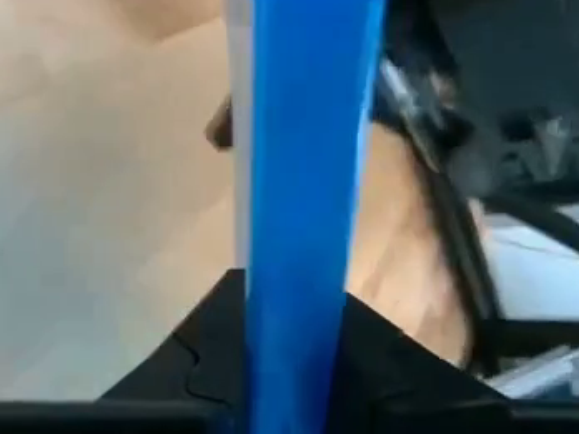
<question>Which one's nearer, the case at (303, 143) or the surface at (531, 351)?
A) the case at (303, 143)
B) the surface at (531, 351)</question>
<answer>A</answer>
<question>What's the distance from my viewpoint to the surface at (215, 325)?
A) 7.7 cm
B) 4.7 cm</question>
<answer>A</answer>
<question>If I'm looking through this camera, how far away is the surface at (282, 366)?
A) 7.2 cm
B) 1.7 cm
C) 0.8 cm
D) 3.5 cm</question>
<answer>A</answer>
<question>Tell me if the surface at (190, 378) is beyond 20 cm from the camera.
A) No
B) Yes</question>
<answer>A</answer>
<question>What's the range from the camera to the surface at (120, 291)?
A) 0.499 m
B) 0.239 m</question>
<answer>B</answer>
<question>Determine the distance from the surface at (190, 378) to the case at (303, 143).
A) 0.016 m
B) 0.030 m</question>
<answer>B</answer>
